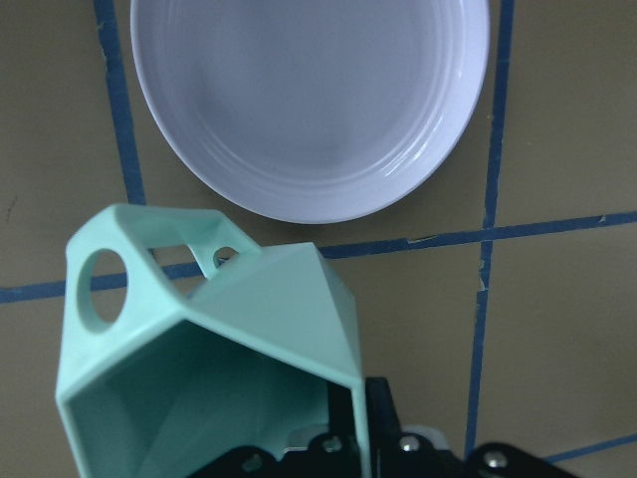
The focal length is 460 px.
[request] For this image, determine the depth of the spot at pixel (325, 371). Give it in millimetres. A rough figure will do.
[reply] 123 mm
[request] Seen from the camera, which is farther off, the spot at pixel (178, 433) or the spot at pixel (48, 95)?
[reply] the spot at pixel (48, 95)
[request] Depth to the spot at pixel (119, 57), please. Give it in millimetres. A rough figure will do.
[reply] 254 mm
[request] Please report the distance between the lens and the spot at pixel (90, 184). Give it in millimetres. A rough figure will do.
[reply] 272 mm
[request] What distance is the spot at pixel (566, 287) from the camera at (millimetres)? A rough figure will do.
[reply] 382 mm
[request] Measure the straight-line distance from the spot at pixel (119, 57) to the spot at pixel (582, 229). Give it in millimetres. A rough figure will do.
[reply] 351 mm
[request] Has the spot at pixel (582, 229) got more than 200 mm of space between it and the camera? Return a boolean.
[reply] true
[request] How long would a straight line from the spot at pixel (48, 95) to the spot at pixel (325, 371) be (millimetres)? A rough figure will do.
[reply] 229 mm
